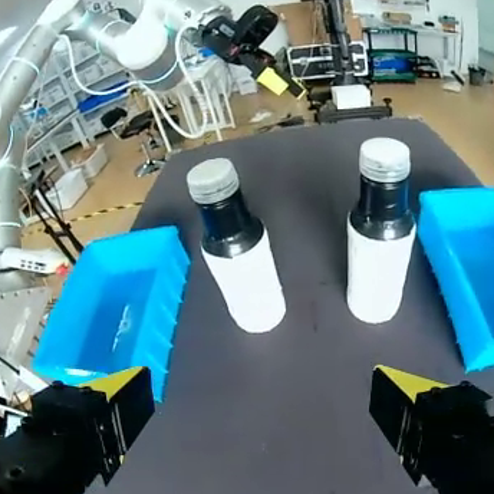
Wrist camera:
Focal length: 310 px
Measured in real life, the longer item of the bottle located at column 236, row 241 and the grey cap located at column 382, row 155 is the bottle.
For the bottle to get to the grey cap located at column 382, row 155, it must be dragged across the image to the right.
For the grey cap located at column 382, row 155 versus the bottle in the camera frame, the vertical direction is up.
